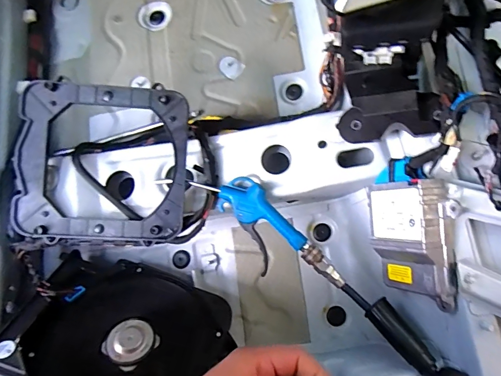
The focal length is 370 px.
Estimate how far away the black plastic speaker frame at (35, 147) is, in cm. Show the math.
Edge pixels: (12, 162), (186, 162)
Actual size: about 23.9 cm
Size in the image = 186 - 12 = 174 px
Depth = focal length * actual size / size in the image = 370 * 23.9 / 174 = 50.8 cm
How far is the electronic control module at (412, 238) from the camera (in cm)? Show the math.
Edge pixels: (434, 179), (444, 311)
Actual size: about 16.6 cm
Size in the image = sqrt((444 - 434)^2 + (311 - 179)^2) = 132 px
Depth = focal length * actual size / size in the image = 370 * 16.6 / 132 = 46.5 cm
